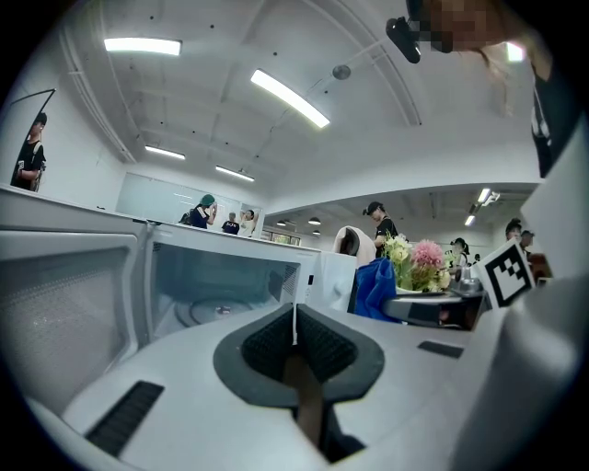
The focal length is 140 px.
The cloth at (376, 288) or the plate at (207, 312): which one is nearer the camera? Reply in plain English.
The cloth, it seems.
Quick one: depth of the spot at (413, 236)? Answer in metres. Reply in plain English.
Roughly 3.39 metres from the viewpoint.
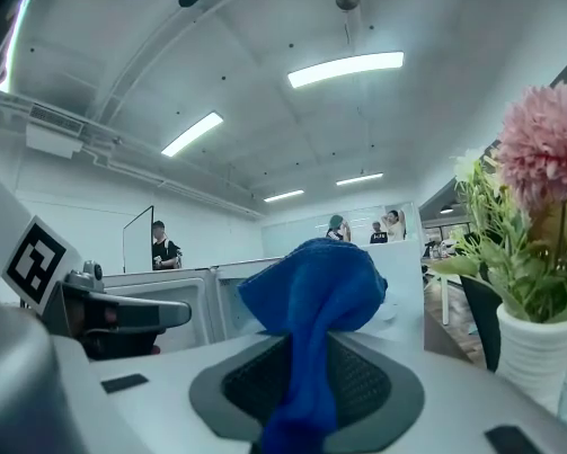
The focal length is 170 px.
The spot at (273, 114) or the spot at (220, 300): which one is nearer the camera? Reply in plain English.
The spot at (220, 300), it seems.
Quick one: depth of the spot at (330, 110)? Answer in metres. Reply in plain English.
Roughly 3.07 metres from the viewpoint.
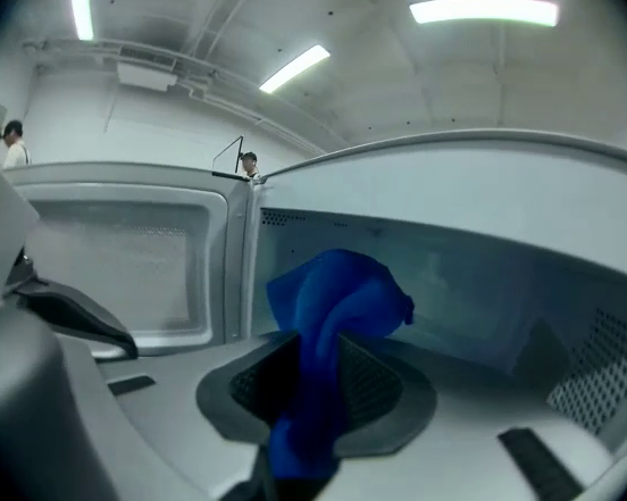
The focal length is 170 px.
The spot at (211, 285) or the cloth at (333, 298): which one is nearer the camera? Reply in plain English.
The cloth at (333, 298), it seems.
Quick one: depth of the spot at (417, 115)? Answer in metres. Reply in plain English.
Roughly 2.97 metres from the viewpoint.
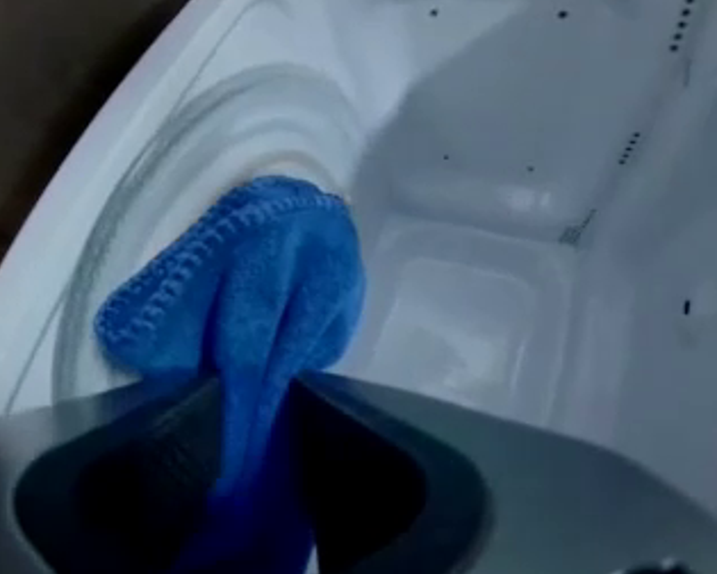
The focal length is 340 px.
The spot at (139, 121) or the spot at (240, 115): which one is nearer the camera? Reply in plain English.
The spot at (139, 121), it seems.
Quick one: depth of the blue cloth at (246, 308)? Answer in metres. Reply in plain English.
Roughly 0.10 metres from the viewpoint.
